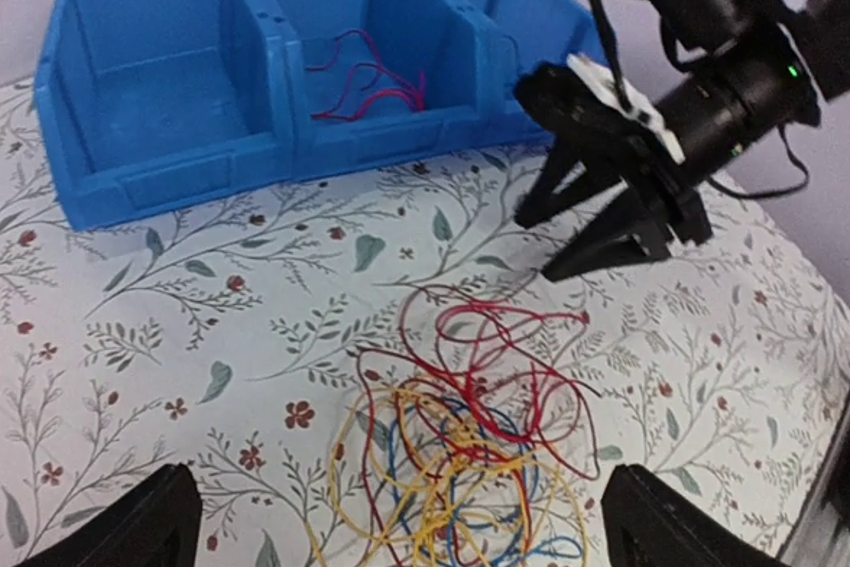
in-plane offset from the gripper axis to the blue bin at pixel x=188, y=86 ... Left 19.1 cm, up 4.8 cm.
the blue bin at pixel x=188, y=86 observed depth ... 39.7 cm.
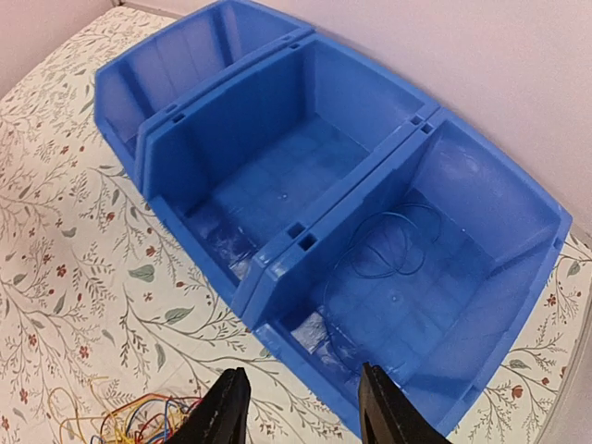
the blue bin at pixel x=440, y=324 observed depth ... 26.6 cm.
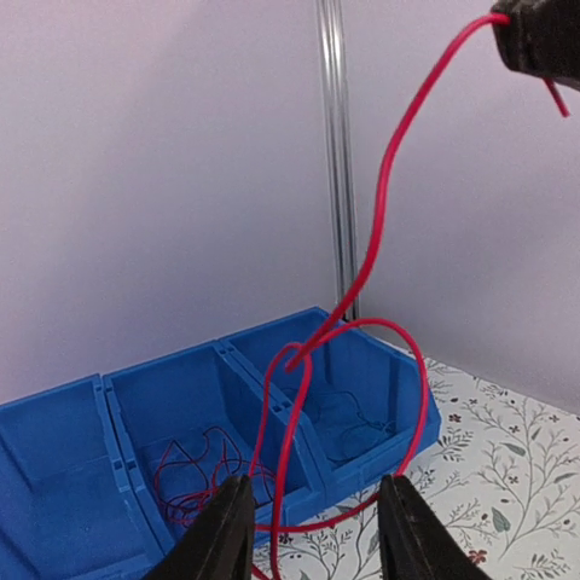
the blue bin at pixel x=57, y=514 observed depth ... 34.6 cm.
